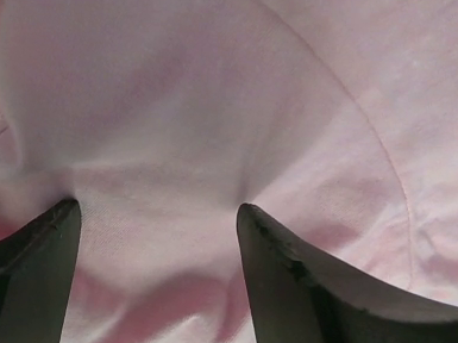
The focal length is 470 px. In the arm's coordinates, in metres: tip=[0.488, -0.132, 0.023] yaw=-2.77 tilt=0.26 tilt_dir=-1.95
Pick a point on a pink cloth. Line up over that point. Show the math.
Pink cloth: pixel (301, 39)
Going straight down, the gripper lands at: (156, 211)
Gap right in the image ≈ 0.040 m
Gap up in the image ≈ 0.053 m
Image right, in the arm's axes = (cos(yaw), sin(yaw)) = (cos(-2.77), sin(-2.77)) = (-0.932, -0.363)
Image up, in the arm's axes = (-sin(yaw), cos(yaw)) = (0.363, -0.932)
Move = gap right * image right + gap up * image up = 0.040 * (-0.932, -0.363) + 0.053 * (0.363, -0.932) = (-0.018, -0.064) m
New position = tip + move = (0.488, -0.132) + (-0.018, -0.064) = (0.470, -0.196) m
Distance to move = sqrt((-0.018)^2 + (-0.064)^2) = 0.066 m
Already lined up (within 0.02 m)? 0.066 >= 0.02, so no
